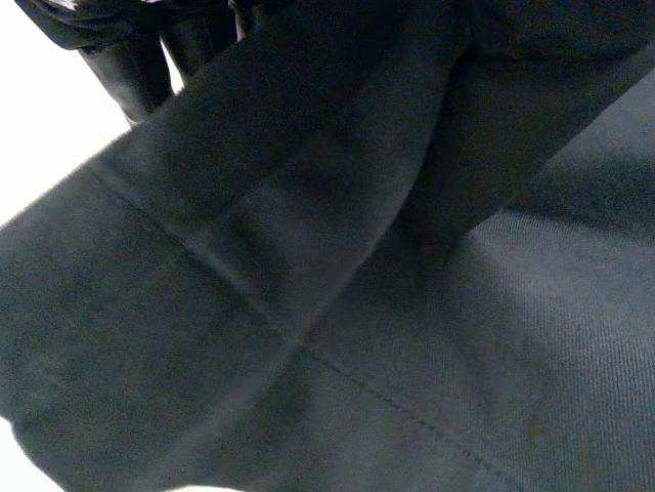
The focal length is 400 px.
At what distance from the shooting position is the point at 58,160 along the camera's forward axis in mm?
528

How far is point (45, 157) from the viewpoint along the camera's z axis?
52.1 centimetres
